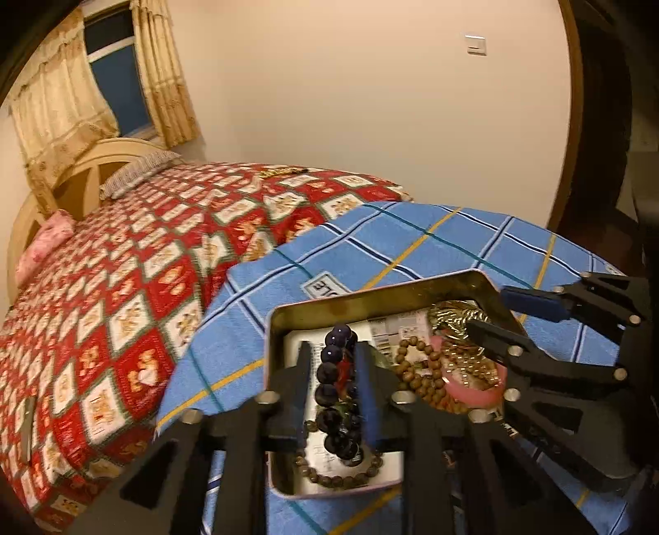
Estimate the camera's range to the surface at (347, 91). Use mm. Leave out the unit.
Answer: 1126
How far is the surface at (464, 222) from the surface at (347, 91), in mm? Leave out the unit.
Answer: 1283
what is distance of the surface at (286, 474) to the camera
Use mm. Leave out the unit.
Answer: 133
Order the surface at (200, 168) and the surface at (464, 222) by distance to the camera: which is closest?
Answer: surface at (464, 222)
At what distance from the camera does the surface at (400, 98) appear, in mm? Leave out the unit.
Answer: 989
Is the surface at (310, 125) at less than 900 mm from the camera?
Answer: no
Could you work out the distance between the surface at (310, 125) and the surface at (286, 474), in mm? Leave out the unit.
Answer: 1771
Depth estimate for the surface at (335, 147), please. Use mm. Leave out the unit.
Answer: 1456
